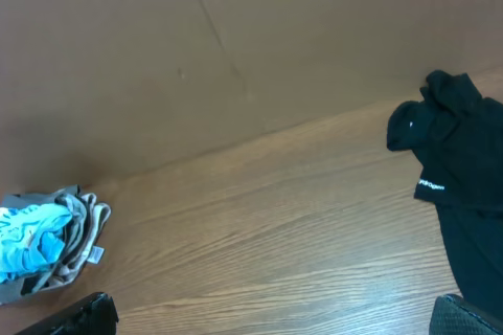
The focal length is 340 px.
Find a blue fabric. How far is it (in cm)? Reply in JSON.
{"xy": [21, 246], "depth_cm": 71.2}
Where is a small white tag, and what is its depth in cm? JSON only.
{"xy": [98, 251], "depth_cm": 79.5}
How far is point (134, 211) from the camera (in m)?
0.84
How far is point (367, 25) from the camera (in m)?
0.63
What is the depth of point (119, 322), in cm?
67.7
